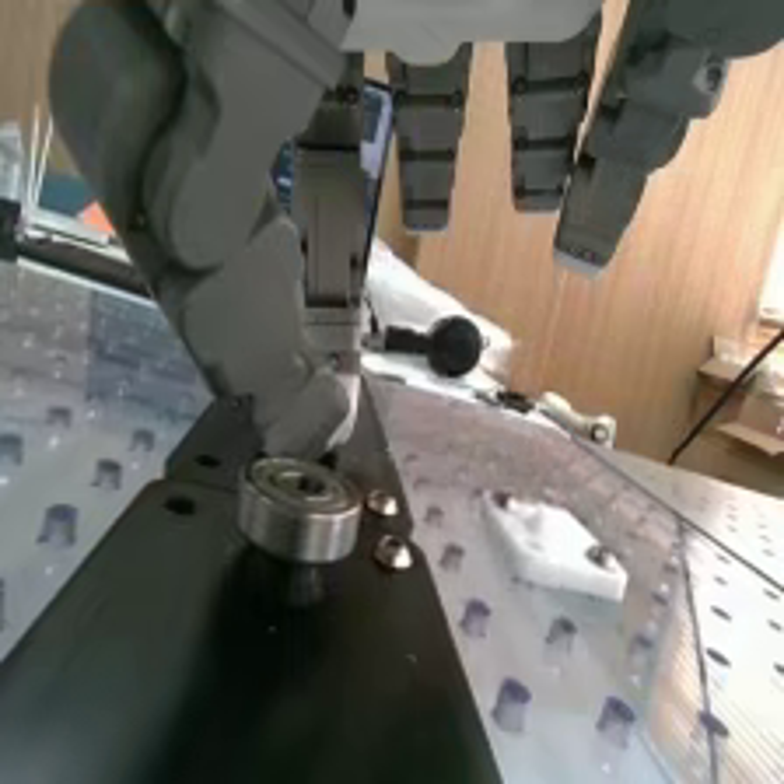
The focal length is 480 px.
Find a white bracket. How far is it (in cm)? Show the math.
Position in the image: (554, 547)
Endpoints: (494, 533), (620, 565)
Size in pixels = √((620 − 494)² + (565 − 533)²) = 130 px
True size ≈ 4.0 cm
Depth = focal length × true size ÷ size in pixels = 480 × 4.0 ÷ 130 = 14.8 cm
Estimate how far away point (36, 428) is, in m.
0.136
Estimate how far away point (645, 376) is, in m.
2.985
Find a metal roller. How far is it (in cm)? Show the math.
Position in the image: (302, 509)
Endpoints: (239, 511), (358, 511)
Size in pixels = 358 − 239 = 119 px
True size ≈ 2.2 cm
Depth = focal length × true size ÷ size in pixels = 480 × 2.2 ÷ 119 = 8.9 cm
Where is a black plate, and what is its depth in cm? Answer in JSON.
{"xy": [351, 684], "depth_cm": 7.6}
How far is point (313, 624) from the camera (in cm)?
8.6
